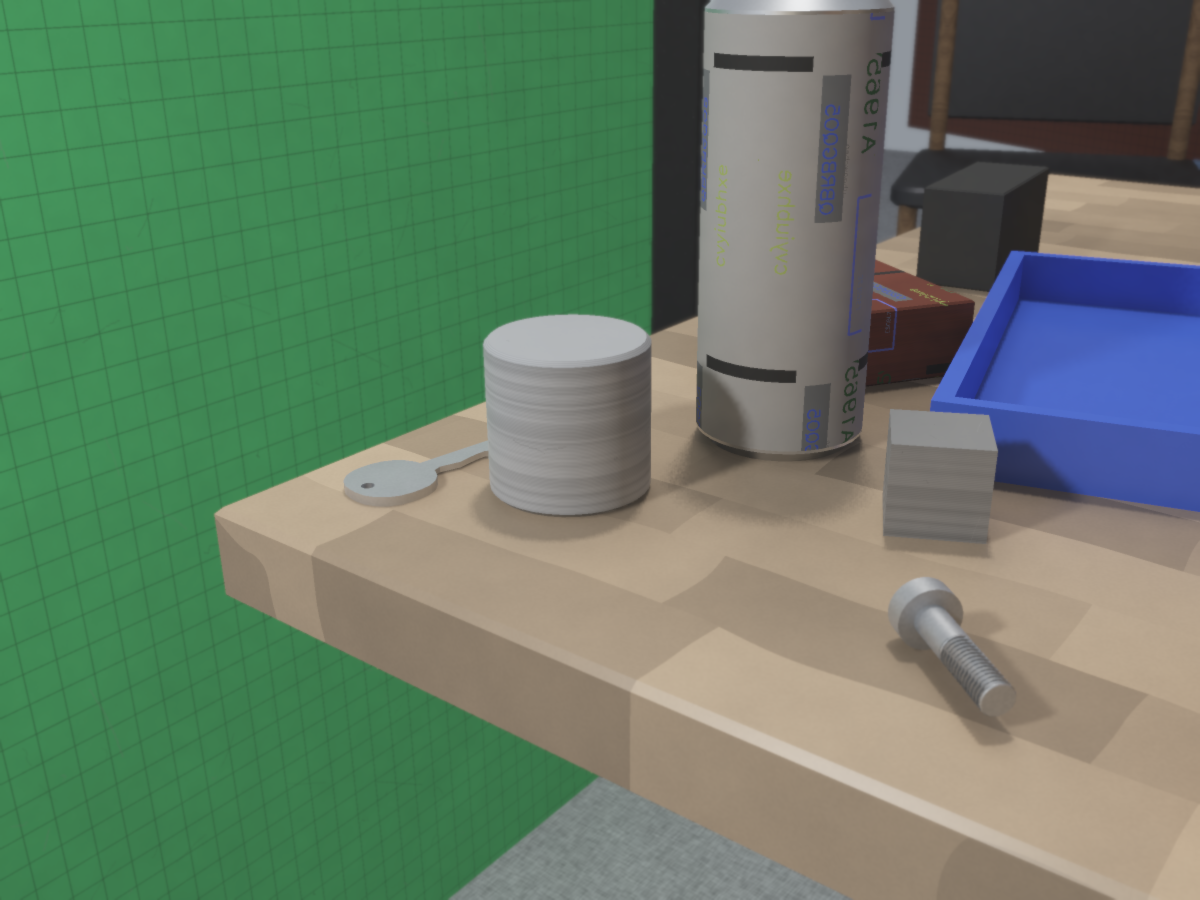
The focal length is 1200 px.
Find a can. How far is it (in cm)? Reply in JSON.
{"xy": [789, 221], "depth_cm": 33.6}
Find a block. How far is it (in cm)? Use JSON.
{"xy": [939, 476], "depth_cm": 31.1}
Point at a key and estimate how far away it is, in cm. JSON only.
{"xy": [405, 477], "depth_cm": 35.2}
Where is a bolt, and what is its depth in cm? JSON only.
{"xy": [940, 632], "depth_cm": 25.4}
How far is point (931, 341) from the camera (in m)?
0.43
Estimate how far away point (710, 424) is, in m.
0.37
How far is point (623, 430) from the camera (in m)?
0.33
